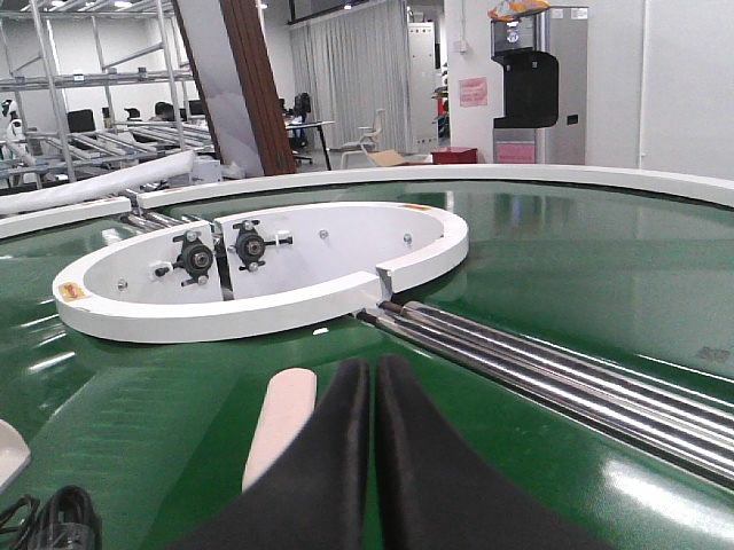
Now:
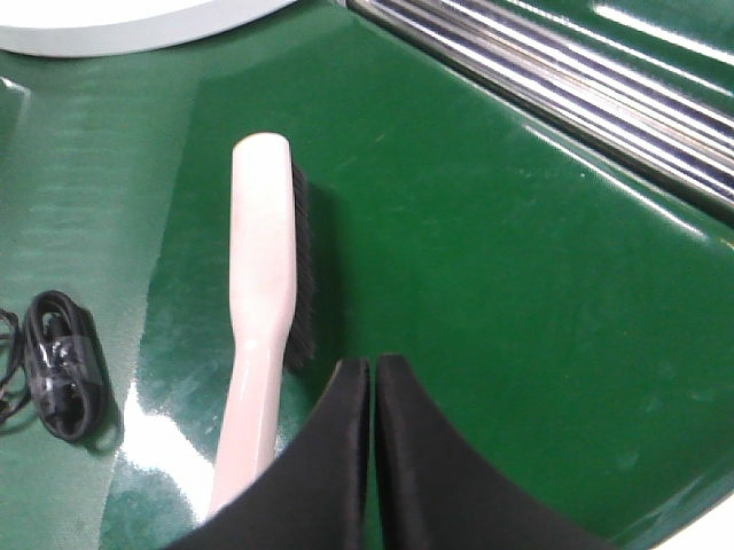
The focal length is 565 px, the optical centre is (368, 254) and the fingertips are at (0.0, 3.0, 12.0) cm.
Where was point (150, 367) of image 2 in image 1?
out of view
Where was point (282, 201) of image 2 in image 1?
[303, 409]
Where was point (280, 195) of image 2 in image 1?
[302, 406]
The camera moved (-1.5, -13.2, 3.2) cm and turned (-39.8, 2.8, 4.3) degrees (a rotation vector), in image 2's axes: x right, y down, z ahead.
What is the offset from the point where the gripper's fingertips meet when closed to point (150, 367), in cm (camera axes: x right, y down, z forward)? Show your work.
In image 1: out of view, so can't triangulate
Depth by eye ≈ 35.0 cm
Right of the camera = (x − centre x) × depth / focal length = (150 − 368) × 35.0 / 565 = -13.5 cm
Down from the camera = (y − centre y) × depth / focal length = (367 − 254) × 35.0 / 565 = 7.0 cm
From the fingertips = (right, down, depth) − fingertips = (-13.5, 7.0, 35.0) − (0.0, 3.0, 12.0) = (-13.5, 4.0, 23.0) cm
Between the fingers? no
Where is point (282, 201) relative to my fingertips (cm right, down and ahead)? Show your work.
In image 1: (303, 409)
Lens distortion: small
Without the rotation = (303, 409) rotated by (39.8, -2.8, -4.3) degrees = (266, 3)
Shift in y = 3 − 201 = -198 px
Pixels from centre = 3 − 254 = -251 px
Depth = (focal length × move down − pixels from centre × move ahead) / shift = (565 × (-13.2) − (-251) × 3.2) / (-198) = (-7458 − (-803.2)) / (-198) = -6654.8 / (-198) = 33.6 cm
Right of the camera = (x − centre x) × depth / focal length = (282 − 368) × 33.6 / 565 = -5.1 cm
Down from the camera = (y − centre y) × depth / focal length = (201 − 254) × 33.6 / 565 = -3.2 cm
From the fingertips = (right, down, depth) − fingertips = (-5.1, -3.2, 33.6) − (0.0, 3.0, 12.0) = (-5.1, -6.2, 21.6) cm
Between the fingers? no
